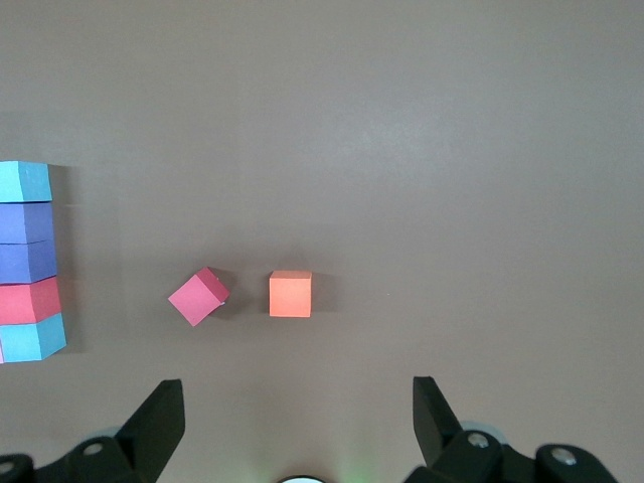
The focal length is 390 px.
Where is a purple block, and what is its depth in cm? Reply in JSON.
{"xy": [25, 221], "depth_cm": 57.4}
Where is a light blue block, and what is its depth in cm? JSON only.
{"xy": [23, 178], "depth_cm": 56.3}
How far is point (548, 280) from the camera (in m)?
0.642
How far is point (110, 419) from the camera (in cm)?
68.1
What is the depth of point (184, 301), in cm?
58.9
